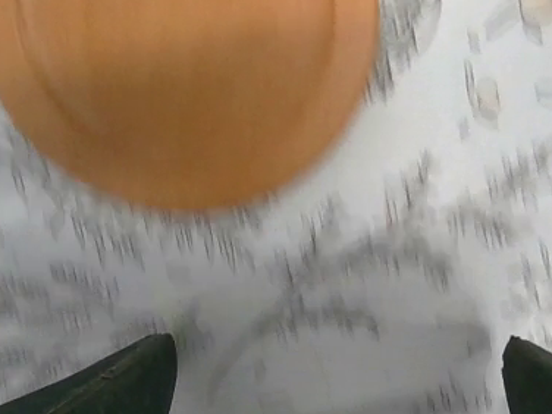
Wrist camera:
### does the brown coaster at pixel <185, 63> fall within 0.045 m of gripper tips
No.

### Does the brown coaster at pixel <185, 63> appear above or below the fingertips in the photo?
Above.

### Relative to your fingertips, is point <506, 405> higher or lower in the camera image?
Lower.

